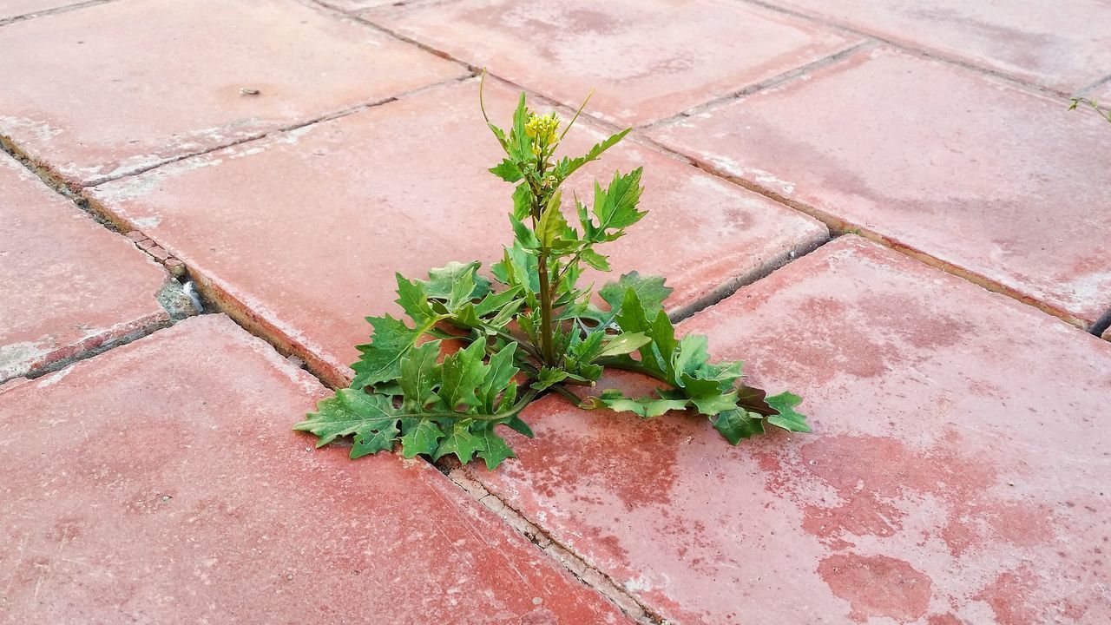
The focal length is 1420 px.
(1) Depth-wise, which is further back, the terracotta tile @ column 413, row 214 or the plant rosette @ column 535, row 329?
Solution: The terracotta tile.
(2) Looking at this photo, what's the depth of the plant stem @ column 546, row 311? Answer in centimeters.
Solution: 62.9 centimeters.
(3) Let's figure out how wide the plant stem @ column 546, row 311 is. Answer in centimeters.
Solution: 0.5 centimeters.
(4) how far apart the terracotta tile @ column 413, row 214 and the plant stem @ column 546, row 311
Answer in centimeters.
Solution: 17.4 centimeters.
